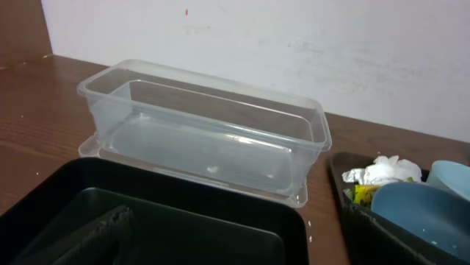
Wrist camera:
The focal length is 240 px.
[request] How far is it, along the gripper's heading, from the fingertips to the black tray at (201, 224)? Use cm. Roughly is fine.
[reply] 13 cm.
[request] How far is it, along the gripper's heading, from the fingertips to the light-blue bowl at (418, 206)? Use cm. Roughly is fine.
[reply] 18 cm.
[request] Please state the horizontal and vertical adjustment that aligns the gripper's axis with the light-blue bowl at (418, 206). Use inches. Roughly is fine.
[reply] 10 in right / 6 in down.
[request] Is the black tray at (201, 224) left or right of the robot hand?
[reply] Left.
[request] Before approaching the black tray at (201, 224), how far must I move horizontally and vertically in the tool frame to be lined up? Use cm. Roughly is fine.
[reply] 4 cm left / 14 cm down.
